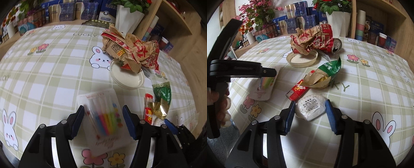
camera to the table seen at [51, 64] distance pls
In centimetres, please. Estimated at 16 cm.
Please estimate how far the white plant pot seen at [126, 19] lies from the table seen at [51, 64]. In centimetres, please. Roughly 45 cm.
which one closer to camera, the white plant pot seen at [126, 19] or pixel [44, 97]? Pixel [44, 97] is the nearer one.
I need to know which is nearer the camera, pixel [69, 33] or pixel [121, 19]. Pretty sure it's pixel [69, 33].
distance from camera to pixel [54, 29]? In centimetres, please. Its depth is about 26 cm.
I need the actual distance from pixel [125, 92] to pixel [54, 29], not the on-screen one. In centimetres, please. Roughly 42 cm in a straight line.
